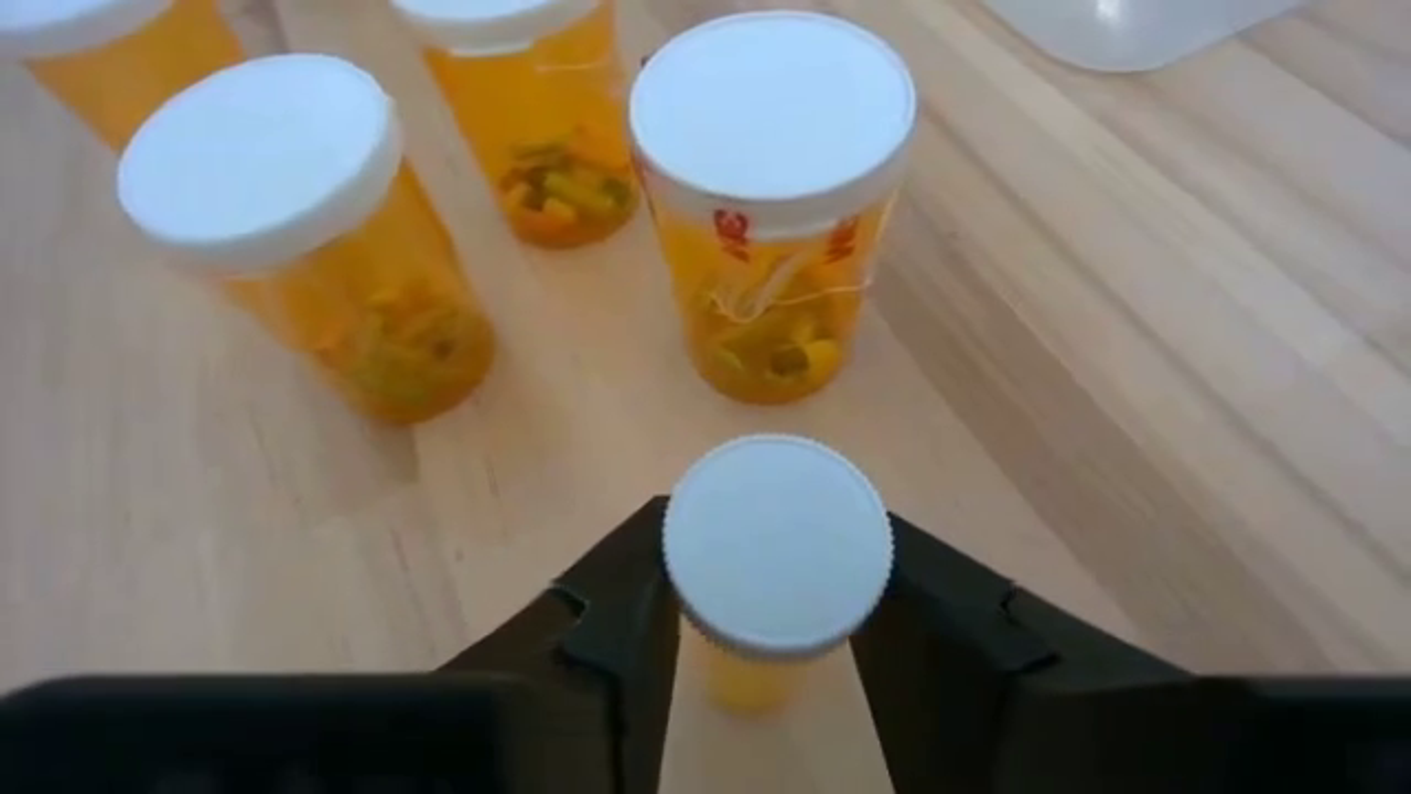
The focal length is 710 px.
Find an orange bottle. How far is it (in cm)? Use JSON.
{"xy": [115, 54], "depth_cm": 14.9}
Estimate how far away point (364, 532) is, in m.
0.153
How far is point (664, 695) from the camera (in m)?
0.087
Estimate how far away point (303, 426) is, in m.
0.167
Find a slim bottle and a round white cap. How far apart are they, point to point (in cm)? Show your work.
Slim bottle: at (267, 179), depth ≈ 11.2 cm
Round white cap: at (777, 91), depth ≈ 11.2 cm
Offset across the image ≈ 8.2 cm
Depth offset = 11.2 − 11.2 = 0.0 cm
Straight-line distance = √(offset across the image² + depth offset²) = √(8.2² + 0.0²) = 8.2 cm
